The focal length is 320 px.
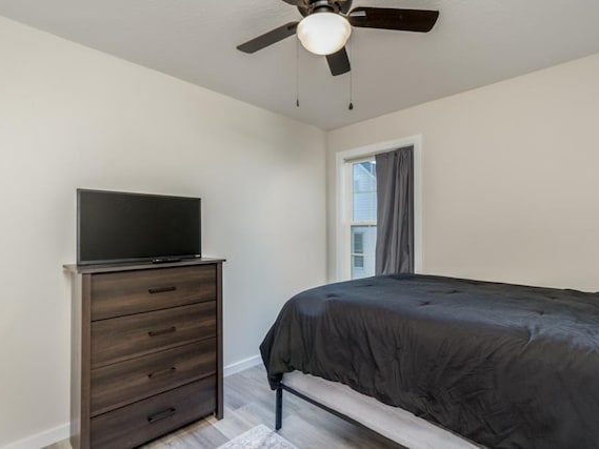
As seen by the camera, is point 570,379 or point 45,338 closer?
point 570,379

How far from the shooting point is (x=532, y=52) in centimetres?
215

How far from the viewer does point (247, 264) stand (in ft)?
10.1

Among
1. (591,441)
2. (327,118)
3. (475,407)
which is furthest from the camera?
(327,118)

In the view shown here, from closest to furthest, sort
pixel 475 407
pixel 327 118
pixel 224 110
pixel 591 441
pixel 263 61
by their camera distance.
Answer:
pixel 591 441 < pixel 475 407 < pixel 263 61 < pixel 224 110 < pixel 327 118

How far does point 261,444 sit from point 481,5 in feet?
9.14

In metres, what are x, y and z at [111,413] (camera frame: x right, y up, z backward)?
(-1.03, -1.04, -1.79)

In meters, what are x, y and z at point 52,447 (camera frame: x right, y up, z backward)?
(-1.46, -1.32, -1.94)

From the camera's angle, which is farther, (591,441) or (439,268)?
(439,268)

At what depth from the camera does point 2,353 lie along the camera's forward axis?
1.84 metres

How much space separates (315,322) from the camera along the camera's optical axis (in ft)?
6.09

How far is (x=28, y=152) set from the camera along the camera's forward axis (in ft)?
6.40

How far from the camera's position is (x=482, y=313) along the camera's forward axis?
145cm

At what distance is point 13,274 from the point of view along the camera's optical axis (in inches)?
74.3

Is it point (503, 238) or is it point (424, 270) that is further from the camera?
point (424, 270)

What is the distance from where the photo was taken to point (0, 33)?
1.86 m

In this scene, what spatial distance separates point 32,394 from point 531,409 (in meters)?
2.53

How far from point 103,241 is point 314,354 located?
1.43 m

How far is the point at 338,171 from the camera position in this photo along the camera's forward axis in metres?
3.82

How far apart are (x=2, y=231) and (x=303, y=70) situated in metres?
2.18

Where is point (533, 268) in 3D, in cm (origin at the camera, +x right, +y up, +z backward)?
(181, -34, -243)

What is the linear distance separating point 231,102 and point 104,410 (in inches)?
97.8

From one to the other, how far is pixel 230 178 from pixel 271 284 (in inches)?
44.8
